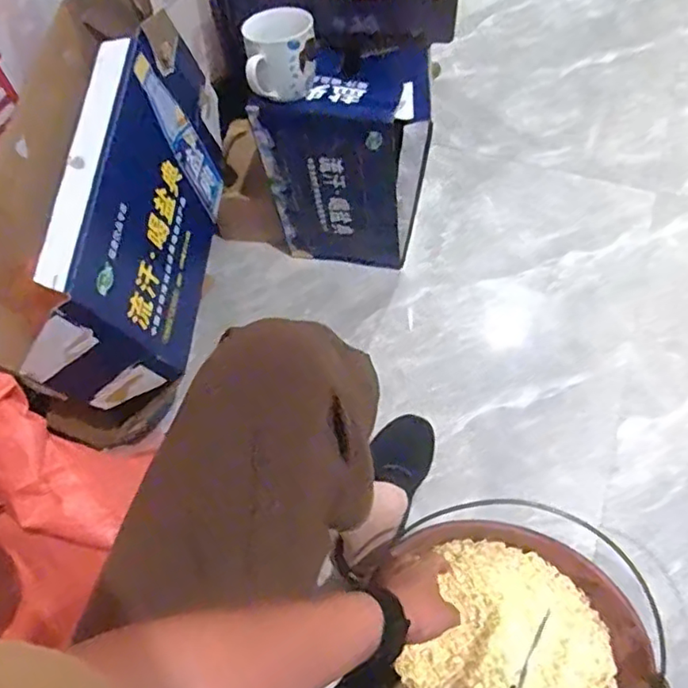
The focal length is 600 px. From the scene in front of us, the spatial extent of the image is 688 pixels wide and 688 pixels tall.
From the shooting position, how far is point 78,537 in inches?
22.10

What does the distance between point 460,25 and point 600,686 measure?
4.288 ft

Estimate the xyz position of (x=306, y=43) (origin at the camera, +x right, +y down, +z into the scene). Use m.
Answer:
(-0.045, -0.356, 0.710)

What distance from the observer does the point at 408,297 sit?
984 mm

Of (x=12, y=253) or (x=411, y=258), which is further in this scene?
(x=411, y=258)

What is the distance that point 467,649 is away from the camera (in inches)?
24.47

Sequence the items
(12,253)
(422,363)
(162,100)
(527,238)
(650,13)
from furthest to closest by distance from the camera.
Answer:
1. (650,13)
2. (527,238)
3. (422,363)
4. (162,100)
5. (12,253)

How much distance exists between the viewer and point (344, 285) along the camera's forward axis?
3.352 feet

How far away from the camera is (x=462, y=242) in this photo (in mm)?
1042

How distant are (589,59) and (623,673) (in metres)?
1.201

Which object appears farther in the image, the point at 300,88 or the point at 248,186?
the point at 248,186

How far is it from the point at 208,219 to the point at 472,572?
1.850ft

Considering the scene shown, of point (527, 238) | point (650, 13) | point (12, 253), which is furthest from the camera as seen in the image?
point (650, 13)

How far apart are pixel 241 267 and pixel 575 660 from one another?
29.84 inches

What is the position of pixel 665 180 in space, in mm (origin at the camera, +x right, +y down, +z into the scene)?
(598, -304, 1113)

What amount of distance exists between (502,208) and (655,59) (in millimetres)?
564

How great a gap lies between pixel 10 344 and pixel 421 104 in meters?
0.563

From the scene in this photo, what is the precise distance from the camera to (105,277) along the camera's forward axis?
616 millimetres

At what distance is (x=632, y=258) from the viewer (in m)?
1.010

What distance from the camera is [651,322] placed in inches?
37.33

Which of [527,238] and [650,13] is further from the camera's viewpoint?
[650,13]

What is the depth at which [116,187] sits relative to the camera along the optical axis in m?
0.634

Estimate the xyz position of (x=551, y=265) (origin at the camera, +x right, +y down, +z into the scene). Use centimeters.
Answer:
(34.9, -13.3, 100.7)
